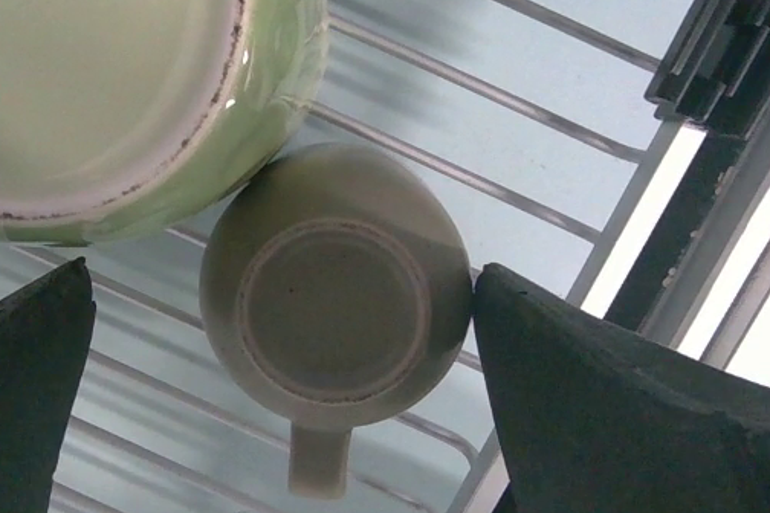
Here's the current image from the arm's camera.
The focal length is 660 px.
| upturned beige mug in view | Yes. |
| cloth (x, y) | No cloth in view. |
